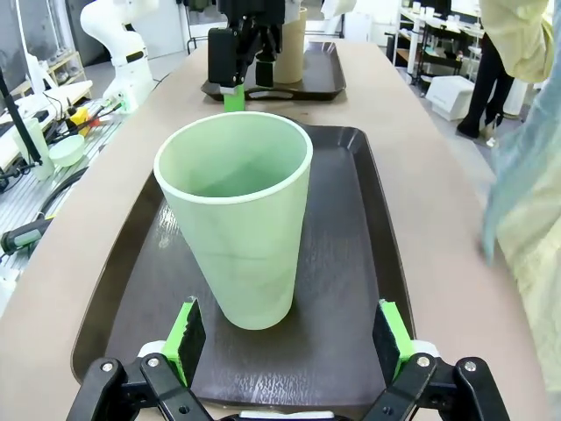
### Tell me the distance from the viewpoint to pixel <450, 60>.
~2310 millimetres.

### Estimate how far from the lens pixel <394, 356> is.
~101 millimetres.

### What is the Euclidean distance between pixel <450, 60> and pixel <394, 356>?
~3043 millimetres.

### Looking at this photo, is pixel <303, 281> or pixel <348, 181> farther from where the picture was taken?
Pixel <348, 181>.

### which of pixel <88, 190> and pixel <377, 47> does the camera see from farther away
Pixel <377, 47>.

### How far from the camera would you say pixel <61, 246> is?
~342 millimetres.

### How far apart are pixel <348, 181> and pixel <88, 190> in real space, point to point?
~378 millimetres.

